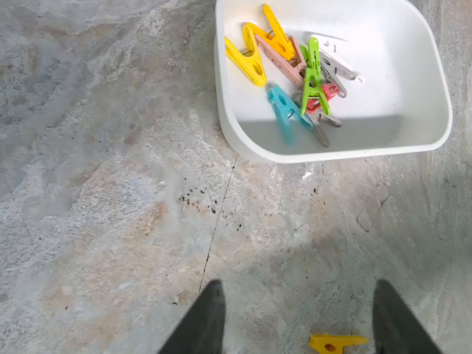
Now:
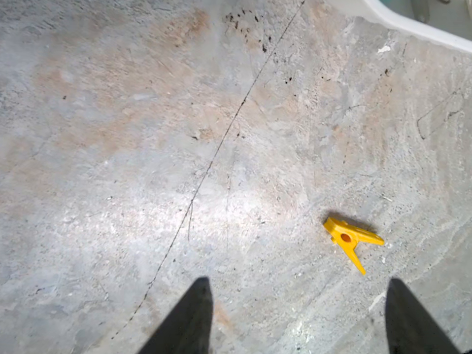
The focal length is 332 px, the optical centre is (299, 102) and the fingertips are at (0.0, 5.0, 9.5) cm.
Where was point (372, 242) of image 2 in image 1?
[356, 343]
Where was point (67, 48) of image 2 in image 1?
[65, 267]
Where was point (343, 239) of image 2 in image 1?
[328, 350]
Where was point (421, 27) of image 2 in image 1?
[322, 155]
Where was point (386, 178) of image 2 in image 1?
[349, 277]
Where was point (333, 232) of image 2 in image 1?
[318, 346]
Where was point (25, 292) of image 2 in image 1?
out of view
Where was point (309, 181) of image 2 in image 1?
[282, 306]
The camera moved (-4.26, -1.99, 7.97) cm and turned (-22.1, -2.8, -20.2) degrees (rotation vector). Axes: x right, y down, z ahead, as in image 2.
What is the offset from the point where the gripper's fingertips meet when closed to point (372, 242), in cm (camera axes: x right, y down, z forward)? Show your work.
Match in image 1: (356, 343)
Lens distortion: small, but non-square pixels can throw off triangulation
Depth ≈ 26.3 cm
Right of the camera ≈ 5.8 cm
Down from the camera ≈ 10.4 cm
Offset = (right, down, depth) - fingertips = (5.8, 10.4, 26.3) - (0.0, 5.0, 9.5) = (5.8, 5.4, 16.8) cm
Between the fingers? no
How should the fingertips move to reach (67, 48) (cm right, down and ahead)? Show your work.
Match in image 1: (65, 267)
Lens distortion: small
With the camera's turn undone = (65, 267) rotated by (22.1, 2.8, 20.2) degrees = (84, 50)
Parallax in x = 84 - 67 = 17 px
Pixels from centre = 84 - 299 = -215 px
Depth = (focal length · move right - pixels from centre · move ahead) / parallax = (332 · (-4.26) - (-215) · 7.97) / 17 = (-1414.32 - (-1713.55)) / 17 = 299.23 / 17 = 17.6 cm
Right of the camera ≈ -12.3 cm
Down from the camera ≈ -2.7 cm
Offset = (right, down, depth) - fingertips = (-12.3, -2.7, 17.6) - (0.0, 5.0, 9.5) = (-12.3, -7.7, 8.1) cm
Between the fingers? no
